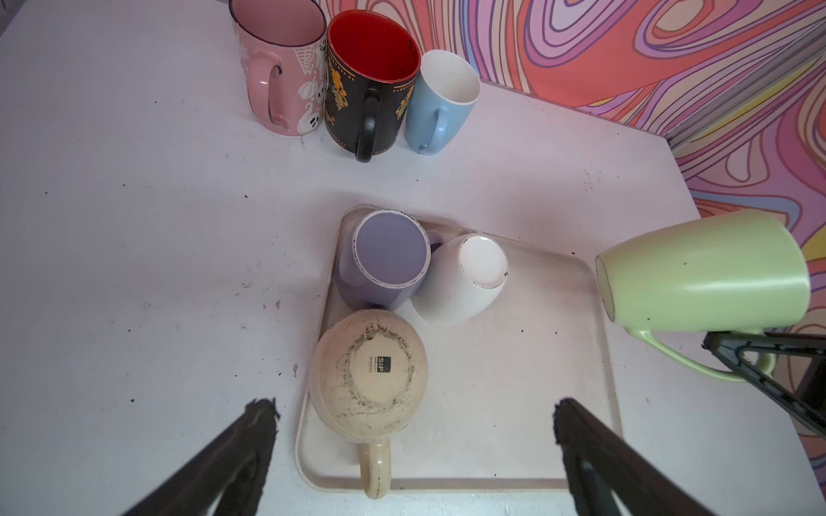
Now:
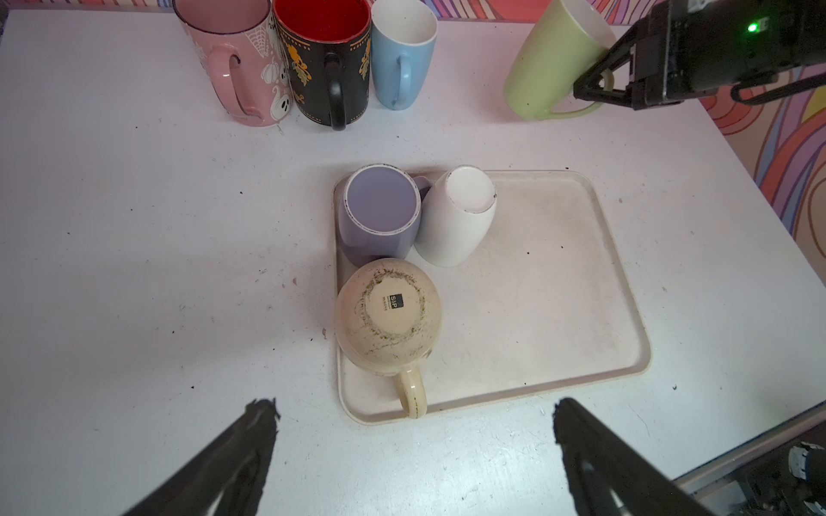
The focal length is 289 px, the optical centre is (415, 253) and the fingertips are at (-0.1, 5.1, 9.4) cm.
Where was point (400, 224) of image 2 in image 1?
[404, 279]
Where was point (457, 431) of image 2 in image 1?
[414, 514]
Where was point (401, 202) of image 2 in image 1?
[410, 257]
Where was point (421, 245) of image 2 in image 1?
[418, 297]
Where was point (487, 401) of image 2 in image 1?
[452, 489]
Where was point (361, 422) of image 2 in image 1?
[311, 485]
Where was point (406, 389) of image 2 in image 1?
[372, 464]
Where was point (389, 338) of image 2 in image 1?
[367, 406]
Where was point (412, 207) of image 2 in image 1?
[420, 264]
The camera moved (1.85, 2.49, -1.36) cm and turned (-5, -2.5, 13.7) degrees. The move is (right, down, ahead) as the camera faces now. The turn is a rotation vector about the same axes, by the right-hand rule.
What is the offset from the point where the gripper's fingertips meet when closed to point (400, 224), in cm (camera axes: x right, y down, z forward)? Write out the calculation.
Same point in image 1: (404, 279)
Lens distortion: small, but non-square pixels can throw off triangulation
Depth ≈ 26.9 cm
Right of the camera ≈ -1.4 cm
Down from the camera ≈ -2.5 cm
Offset = (right, down, depth) − fingertips = (-1.4, -2.5, 26.9) − (-0.1, 5.1, 9.4) = (-1.3, -7.6, 17.5) cm
Would the fingertips close on that exact spot? no
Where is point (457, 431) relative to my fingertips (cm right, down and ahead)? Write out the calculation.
Same point in image 1: (414, 514)
Lens distortion: small
Without the rotation = (414, 514) rotated by (5, 2.5, -13.7) degrees = (481, 465)
Shift in y = 465 − 431 = 34 px
Pixels from centre = 465 − 253 = 212 px
Depth = (focal length × move down − pixels from centre × move ahead) / shift = (289 × 2.49 − 212 × (-1.36)) / 34 = (719.61 − (-288.32)) / 34 = 1007.93 / 34 = 29.6 cm
Right of the camera ≈ 4.3 cm
Down from the camera ≈ 17.1 cm
Offset = (right, down, depth) − fingertips = (4.3, 17.1, 29.6) − (-0.1, 5.1, 9.4) = (4.4, 12.0, 20.2) cm
Would the fingertips close on that exact spot? no
